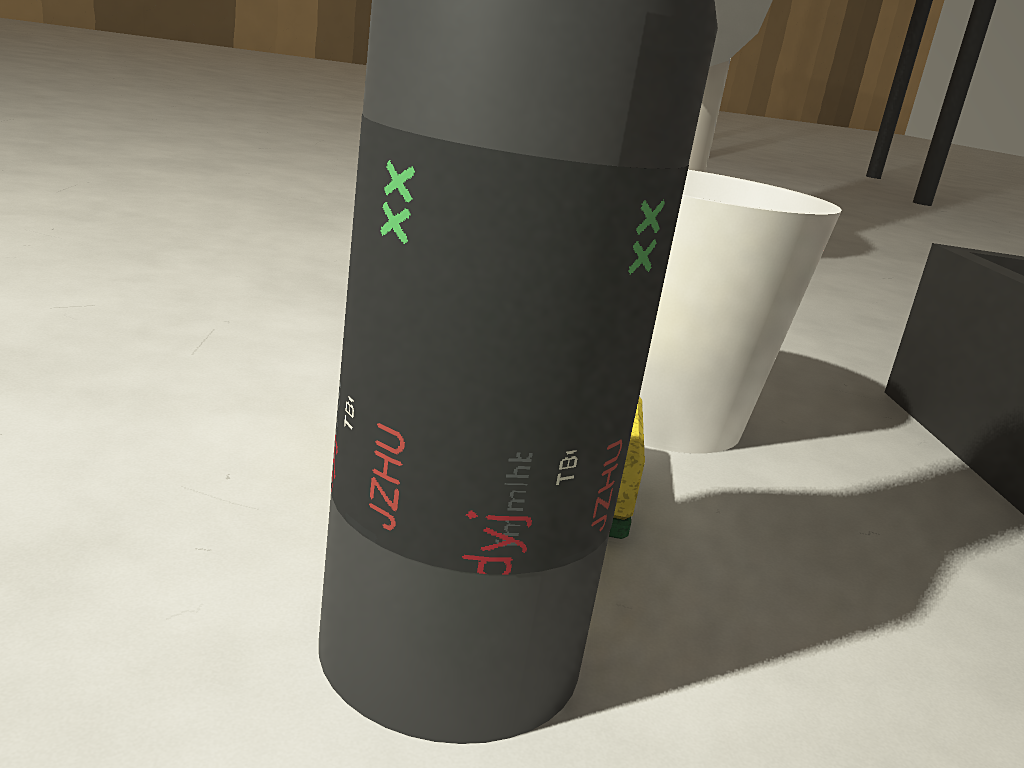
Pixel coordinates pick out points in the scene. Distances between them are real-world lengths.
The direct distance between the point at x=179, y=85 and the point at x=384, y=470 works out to 139.9 cm.
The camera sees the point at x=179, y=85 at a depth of 137.5 cm.
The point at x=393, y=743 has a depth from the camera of 17.3 cm.
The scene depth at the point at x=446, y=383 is 14.9 cm.
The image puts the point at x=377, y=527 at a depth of 16.4 cm.
